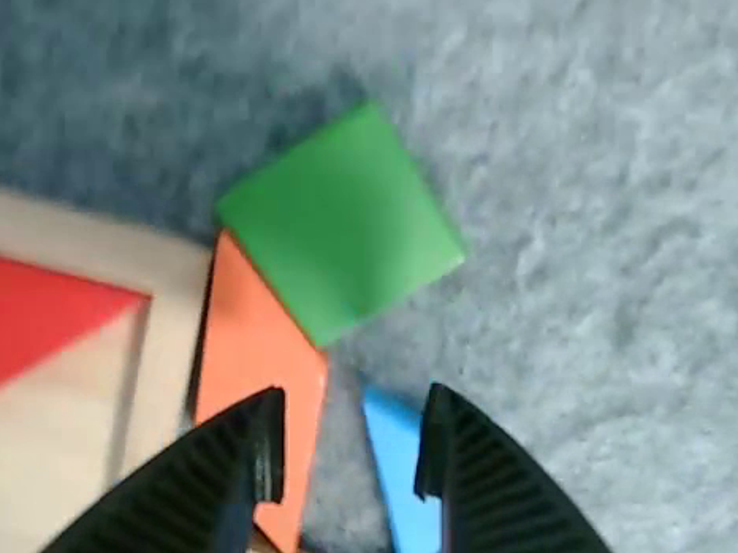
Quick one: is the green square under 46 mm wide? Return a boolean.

True

